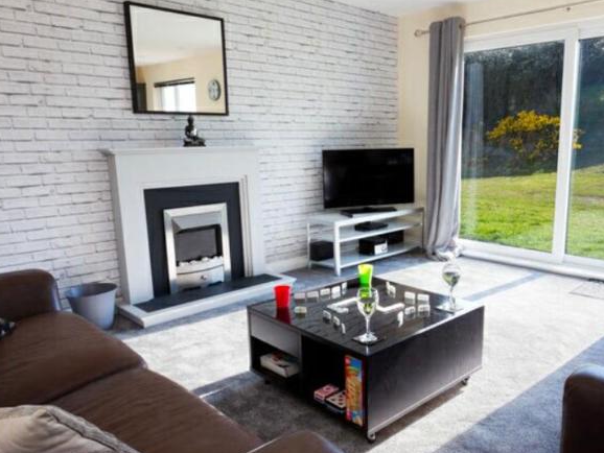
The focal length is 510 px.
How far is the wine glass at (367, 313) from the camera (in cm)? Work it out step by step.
Opposite edges: (368, 288), (368, 344)
Physical size ≈ 23.6 cm
Size in the image = 344 − 288 = 56 px
Distance from the camera = focal length × physical size ÷ size in the image = 510 × 23.6 ÷ 56 = 214.9 cm
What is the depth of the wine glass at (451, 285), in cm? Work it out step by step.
Opposite edges: (452, 258), (452, 311)
Physical size ≈ 25.7 cm
Size in the image = 311 − 258 = 53 px
Distance from the camera = focal length × physical size ÷ size in the image = 510 × 25.7 ÷ 53 = 247.3 cm
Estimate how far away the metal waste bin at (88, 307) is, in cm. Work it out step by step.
Opposite edges: (65, 293), (117, 293)
Physical size ≈ 33.0 cm
Size in the image = 117 − 65 = 52 px
Distance from the camera = focal length × physical size ÷ size in the image = 510 × 33.0 ÷ 52 = 323.7 cm
